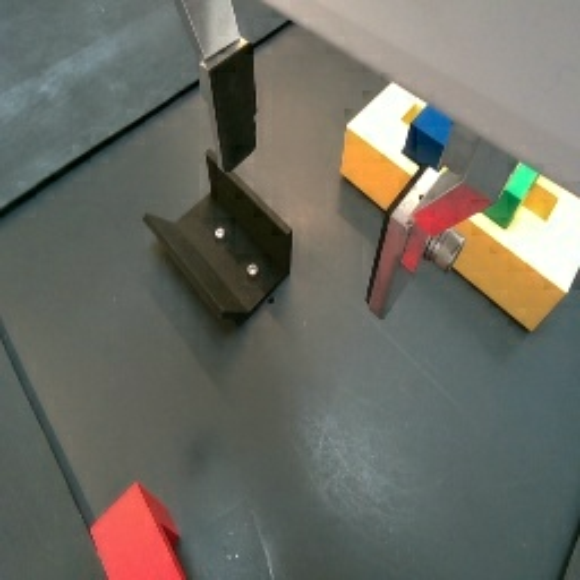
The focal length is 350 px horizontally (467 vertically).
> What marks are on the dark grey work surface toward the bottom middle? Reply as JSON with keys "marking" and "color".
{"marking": "scuffs and scratches", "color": "light grey"}
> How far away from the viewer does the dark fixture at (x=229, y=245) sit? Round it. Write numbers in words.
thirty-seven centimetres
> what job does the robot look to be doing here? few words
block insertion or assembly
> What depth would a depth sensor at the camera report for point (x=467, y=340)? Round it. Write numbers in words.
thirty-three centimetres
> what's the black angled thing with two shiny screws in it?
It's a black V-shaped bracket or cradle screwed down to the surface.
